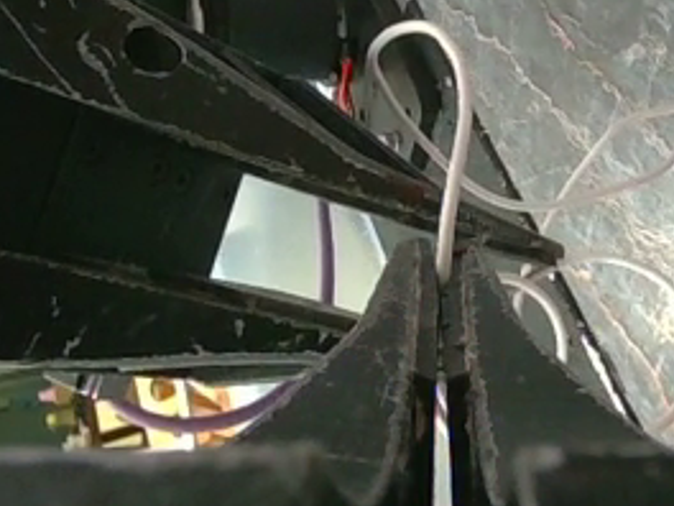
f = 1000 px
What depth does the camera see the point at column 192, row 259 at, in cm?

19.3 cm

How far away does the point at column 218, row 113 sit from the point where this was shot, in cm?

16.9 cm

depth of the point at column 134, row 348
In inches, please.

6.9 in

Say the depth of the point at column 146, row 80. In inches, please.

6.5 in

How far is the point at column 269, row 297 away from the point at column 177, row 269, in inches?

0.7 in

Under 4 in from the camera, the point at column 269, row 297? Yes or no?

No

